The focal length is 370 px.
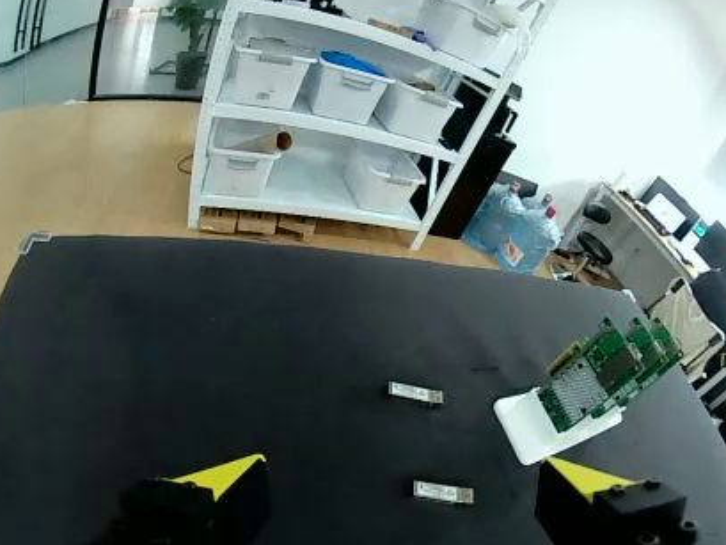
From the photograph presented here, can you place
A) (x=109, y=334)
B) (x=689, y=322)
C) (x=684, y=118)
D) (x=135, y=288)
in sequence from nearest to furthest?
1. (x=109, y=334)
2. (x=135, y=288)
3. (x=689, y=322)
4. (x=684, y=118)

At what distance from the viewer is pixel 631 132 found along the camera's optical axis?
2218 millimetres

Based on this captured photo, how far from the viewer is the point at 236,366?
305 mm

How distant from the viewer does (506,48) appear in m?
1.673

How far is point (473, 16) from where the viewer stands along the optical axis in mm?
1183

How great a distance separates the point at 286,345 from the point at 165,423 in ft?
0.446

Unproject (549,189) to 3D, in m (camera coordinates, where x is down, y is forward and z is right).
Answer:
(-0.675, 2.537, 1.383)

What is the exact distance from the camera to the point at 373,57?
5.447ft

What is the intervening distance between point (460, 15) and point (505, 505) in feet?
5.090

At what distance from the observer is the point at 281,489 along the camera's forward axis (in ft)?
0.776

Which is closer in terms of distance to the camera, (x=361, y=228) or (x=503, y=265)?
(x=361, y=228)

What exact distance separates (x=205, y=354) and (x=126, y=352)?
7.4cm

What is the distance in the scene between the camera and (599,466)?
1.108ft

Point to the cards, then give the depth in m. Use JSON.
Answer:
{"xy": [597, 380], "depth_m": 0.286}

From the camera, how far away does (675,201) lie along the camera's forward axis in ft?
7.619

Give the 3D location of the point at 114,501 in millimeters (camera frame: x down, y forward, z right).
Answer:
(147, 180, -180)

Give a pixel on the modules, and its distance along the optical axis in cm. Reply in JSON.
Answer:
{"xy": [442, 494], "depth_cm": 26.2}

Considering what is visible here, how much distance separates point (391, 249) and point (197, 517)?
6.112 ft

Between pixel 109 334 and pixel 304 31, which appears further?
pixel 304 31
